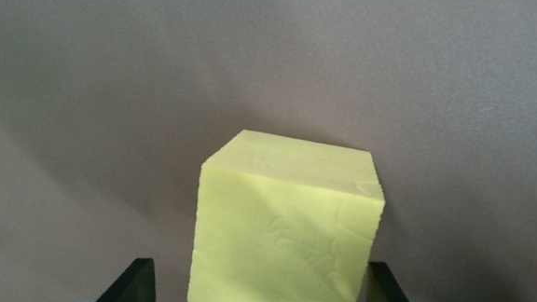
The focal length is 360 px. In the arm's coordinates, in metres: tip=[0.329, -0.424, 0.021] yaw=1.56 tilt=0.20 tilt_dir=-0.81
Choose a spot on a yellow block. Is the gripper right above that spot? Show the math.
Yellow block: at (286, 234)
Going straight down, the gripper lands at: (261, 280)
Gap right in the image: about 0.017 m
Gap up in the image: about 0.039 m
Image right, in the arm's axes = (cos(yaw), sin(yaw)) = (cos(1.56), sin(1.56)) = (0.011, 1.000)
Image up, in the arm's axes = (-sin(yaw), cos(yaw)) = (-1.000, 0.011)
Move = gap right * image right + gap up * image up = 0.017 * (0.011, 1.000) + 0.039 * (-1.000, 0.011) = (-0.039, 0.017) m
Target = tip + move = (0.329, -0.424) + (-0.039, 0.017) = (0.290, -0.407) m
Length of the move = sqrt((-0.039)^2 + 0.017^2) = 0.043 m
Lined up (within 0.02 m)? 0.043 >= 0.02, so no
